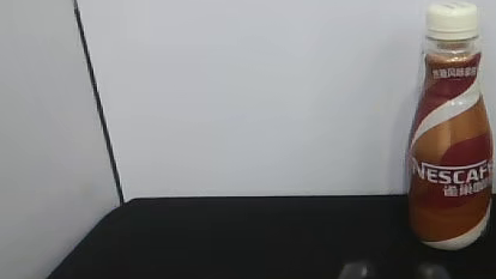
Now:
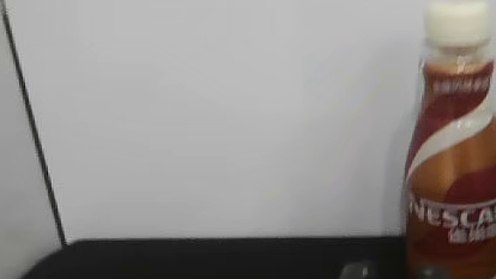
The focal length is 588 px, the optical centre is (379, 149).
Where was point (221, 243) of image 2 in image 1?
[254, 200]
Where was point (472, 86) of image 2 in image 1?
[464, 73]
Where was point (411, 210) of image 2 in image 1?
[414, 171]
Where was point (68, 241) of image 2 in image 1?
[126, 199]
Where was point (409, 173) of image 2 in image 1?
[412, 141]
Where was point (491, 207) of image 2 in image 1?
[477, 168]
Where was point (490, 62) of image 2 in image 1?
[478, 54]
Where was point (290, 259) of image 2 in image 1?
[313, 212]
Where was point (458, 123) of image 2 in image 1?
[452, 102]
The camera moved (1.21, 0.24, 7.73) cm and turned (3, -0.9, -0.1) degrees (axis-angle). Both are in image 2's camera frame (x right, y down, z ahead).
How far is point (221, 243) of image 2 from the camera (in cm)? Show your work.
Match in image 1: (254, 200)
Lens distortion: small
Without the rotation = (254, 200) rotated by (-3, 0.9, 0.1) degrees = (263, 231)
Shift in x = 263 - 221 = 42 px
Pixels from centre = 263 - 379 = -116 px
Depth = (focal length * move right - pixels from centre * move ahead) / shift = (588 * 1.21 - (-116) * 7.73) / 42 = (711.48 - (-896.68)) / 42 = 1608.16 / 42 = 38.3 cm
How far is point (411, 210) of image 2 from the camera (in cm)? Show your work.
Match in image 1: (414, 171)
Lens distortion: small
Without the rotation = (414, 171) rotated by (-3, 0.9, 0.1) degrees = (423, 202)
Shift in x = 423 - 411 = 12 px
Pixels from centre = 423 - 379 = 44 px
Depth = (focal length * move right - pixels from centre * move ahead) / shift = (588 * 1.21 - 44 * 7.73) / 12 = (711.48 - 340.12) / 12 = 371.36 / 12 = 30.9 cm
